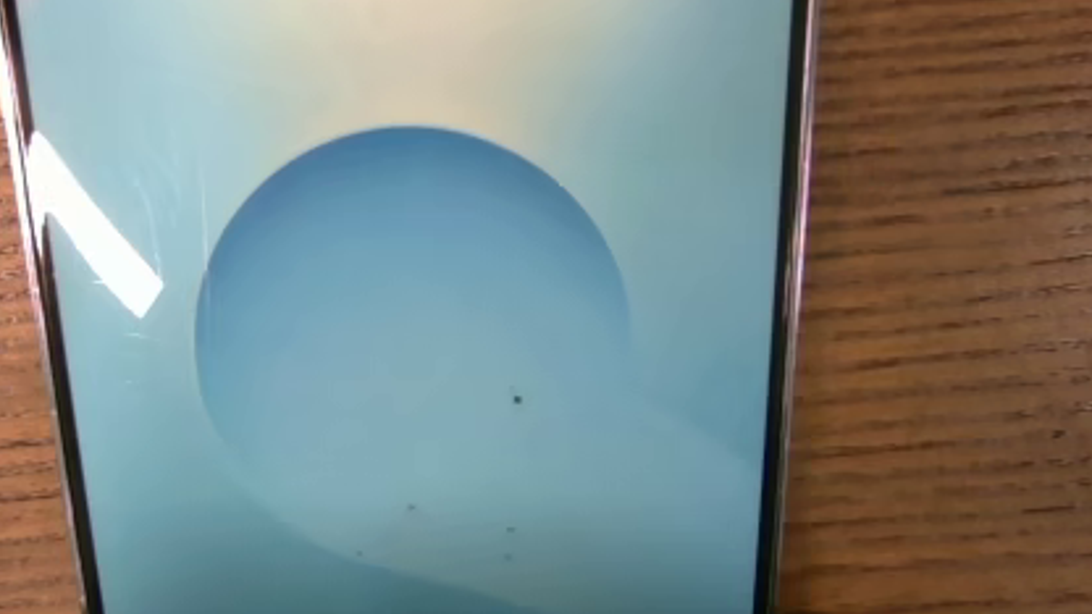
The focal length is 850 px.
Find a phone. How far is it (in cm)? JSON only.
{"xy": [413, 156], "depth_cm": 7.7}
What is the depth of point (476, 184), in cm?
7.7
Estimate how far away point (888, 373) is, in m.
0.089
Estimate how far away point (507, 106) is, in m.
0.076
